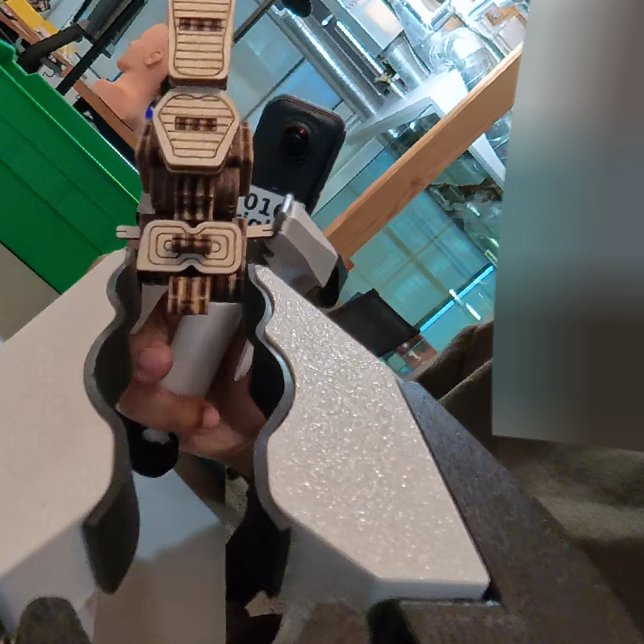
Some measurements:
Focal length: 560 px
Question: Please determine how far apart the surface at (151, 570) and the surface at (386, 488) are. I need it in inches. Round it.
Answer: Around 9in.

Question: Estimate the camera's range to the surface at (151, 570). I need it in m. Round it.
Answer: Around 0.27m.

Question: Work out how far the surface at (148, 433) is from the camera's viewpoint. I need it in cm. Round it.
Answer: Around 26cm.

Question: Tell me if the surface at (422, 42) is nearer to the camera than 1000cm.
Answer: Yep.

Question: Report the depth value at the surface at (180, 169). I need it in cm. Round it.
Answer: Around 12cm.

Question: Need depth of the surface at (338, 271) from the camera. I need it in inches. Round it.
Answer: Around 9in.

